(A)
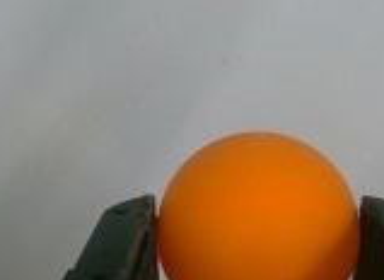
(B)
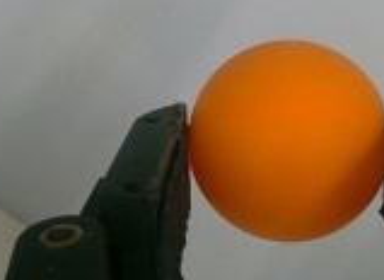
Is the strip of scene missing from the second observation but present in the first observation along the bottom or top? top
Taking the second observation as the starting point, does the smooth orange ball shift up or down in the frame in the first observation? down
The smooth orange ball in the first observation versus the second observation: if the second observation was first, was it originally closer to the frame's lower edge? no
